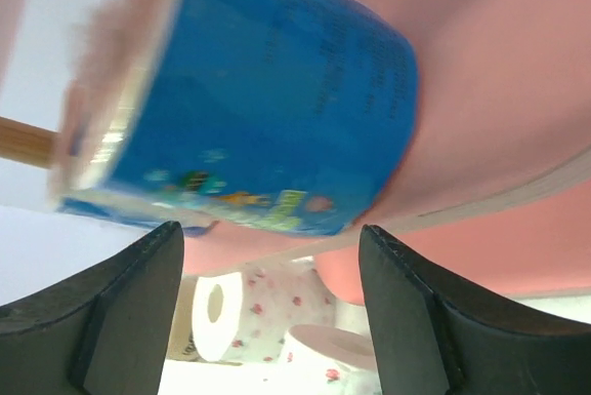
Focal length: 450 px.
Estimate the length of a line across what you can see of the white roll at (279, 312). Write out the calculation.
True size ≈ 15.2 cm
Opposite edges: (192, 322), (335, 307)
Apparent size = √((335 − 192)² + (322 − 307)²) = 144 px
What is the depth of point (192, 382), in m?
0.695
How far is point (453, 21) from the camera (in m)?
0.169
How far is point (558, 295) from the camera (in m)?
0.291
